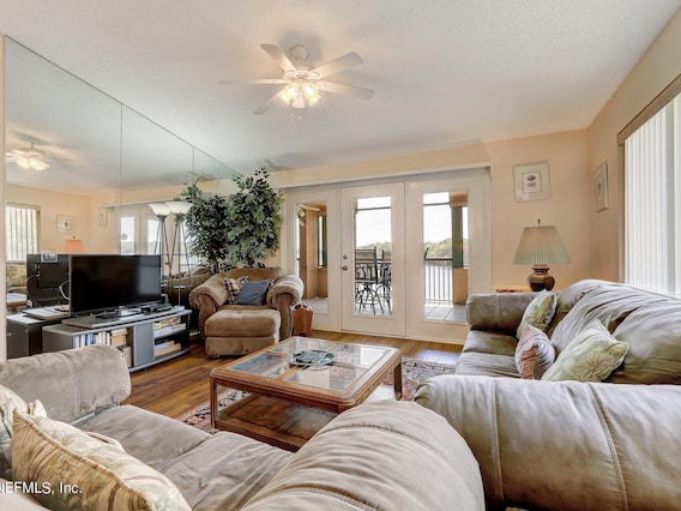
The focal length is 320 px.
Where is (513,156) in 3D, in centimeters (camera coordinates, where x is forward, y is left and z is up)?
(358, -189, 108)

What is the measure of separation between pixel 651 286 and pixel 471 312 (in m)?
1.10

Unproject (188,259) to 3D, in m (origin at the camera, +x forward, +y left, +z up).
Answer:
(4.15, 2.01, -0.06)

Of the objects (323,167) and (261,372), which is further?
(323,167)

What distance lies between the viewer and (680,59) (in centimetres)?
172

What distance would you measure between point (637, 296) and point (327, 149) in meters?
3.18

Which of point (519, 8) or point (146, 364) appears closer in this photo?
point (519, 8)

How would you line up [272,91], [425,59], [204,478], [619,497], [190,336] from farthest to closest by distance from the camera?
[190,336] > [272,91] > [425,59] > [204,478] > [619,497]

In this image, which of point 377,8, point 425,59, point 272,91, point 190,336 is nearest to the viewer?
point 377,8

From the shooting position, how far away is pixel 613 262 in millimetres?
2657

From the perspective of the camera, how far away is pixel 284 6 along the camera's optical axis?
5.67ft

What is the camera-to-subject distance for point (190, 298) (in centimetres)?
362

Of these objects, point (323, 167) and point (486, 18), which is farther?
point (323, 167)

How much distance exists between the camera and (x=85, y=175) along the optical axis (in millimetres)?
2897

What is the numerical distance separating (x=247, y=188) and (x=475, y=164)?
9.72 ft

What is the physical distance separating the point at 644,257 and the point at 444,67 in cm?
186

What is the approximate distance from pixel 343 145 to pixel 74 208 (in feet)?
9.05

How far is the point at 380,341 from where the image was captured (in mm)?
3963

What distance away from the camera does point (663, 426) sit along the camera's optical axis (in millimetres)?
660

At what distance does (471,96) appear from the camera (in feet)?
8.80

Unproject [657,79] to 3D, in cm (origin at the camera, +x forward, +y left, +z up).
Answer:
(194, -185, 103)

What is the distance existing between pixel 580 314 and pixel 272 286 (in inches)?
119

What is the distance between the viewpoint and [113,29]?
1928 mm
